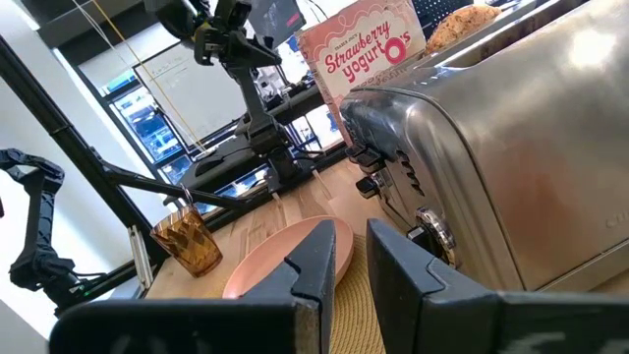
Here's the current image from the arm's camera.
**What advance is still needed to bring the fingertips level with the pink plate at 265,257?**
About 307 millimetres.

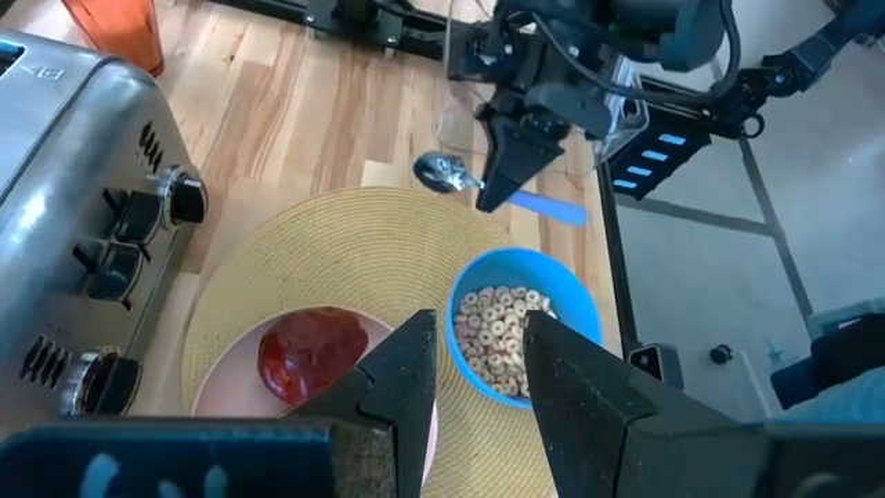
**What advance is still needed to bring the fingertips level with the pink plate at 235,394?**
About 209 millimetres.

